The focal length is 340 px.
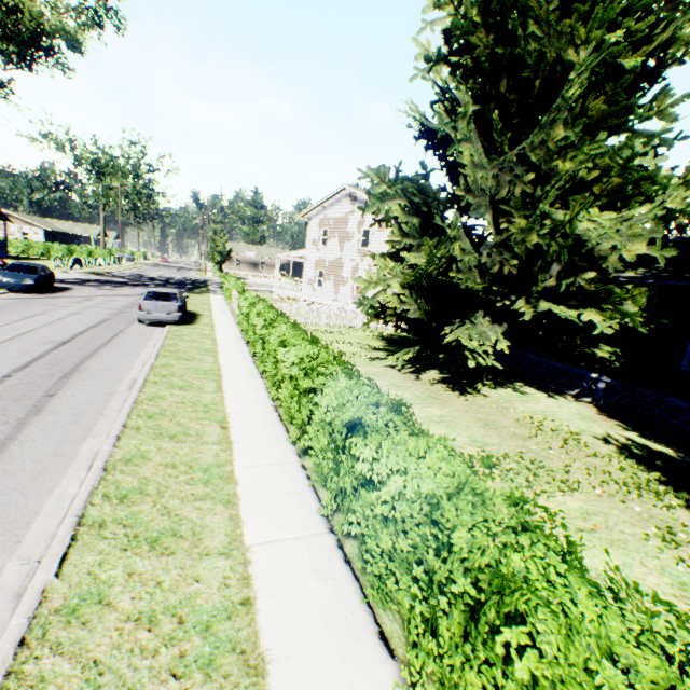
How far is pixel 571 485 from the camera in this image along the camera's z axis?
22.3 ft

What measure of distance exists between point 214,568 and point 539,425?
9.17 m

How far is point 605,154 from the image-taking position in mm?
9359

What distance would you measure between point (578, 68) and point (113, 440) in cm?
1187

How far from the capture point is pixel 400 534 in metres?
3.62

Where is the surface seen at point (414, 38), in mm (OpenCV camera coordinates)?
(2491, -10988, 12359)

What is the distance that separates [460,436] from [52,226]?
85373 mm

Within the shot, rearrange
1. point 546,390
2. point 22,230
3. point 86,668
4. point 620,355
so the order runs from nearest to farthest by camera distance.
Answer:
point 86,668 → point 620,355 → point 546,390 → point 22,230

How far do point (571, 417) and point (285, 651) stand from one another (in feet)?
35.5

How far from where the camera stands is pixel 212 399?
27.8 feet

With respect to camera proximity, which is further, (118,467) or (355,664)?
(118,467)

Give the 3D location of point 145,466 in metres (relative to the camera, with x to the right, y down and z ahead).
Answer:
(-3.23, 1.96, 5.57)

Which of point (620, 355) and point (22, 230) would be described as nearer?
point (620, 355)

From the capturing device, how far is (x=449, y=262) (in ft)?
35.2

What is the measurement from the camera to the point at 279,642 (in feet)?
10.6

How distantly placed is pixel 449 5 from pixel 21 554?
51.3 feet

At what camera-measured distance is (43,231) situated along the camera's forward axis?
61500 mm

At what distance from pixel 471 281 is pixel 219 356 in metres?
8.89

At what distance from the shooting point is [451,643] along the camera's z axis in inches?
106

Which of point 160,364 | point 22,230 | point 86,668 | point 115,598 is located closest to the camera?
point 86,668

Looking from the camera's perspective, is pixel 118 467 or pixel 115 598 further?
pixel 118 467

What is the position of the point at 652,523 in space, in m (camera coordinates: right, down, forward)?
(5.30, 3.07, 5.94)

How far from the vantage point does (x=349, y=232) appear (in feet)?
89.9
